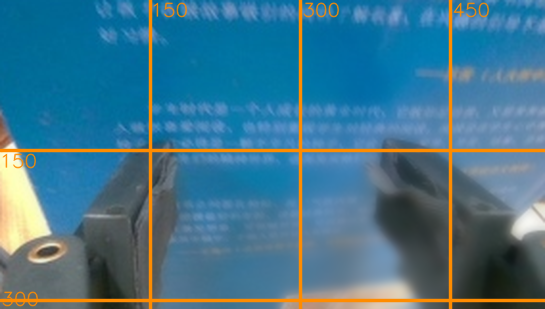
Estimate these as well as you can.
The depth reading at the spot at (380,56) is 100 mm.
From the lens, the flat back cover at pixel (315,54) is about 97 mm away.
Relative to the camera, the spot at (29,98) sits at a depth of 90 mm.
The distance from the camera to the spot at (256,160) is 119 mm.
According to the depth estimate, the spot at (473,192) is 76 mm from the camera.
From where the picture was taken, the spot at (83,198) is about 97 mm away.
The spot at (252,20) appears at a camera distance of 88 mm.
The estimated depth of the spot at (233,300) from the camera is 178 mm.
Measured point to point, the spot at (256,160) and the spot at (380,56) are 43 mm apart.
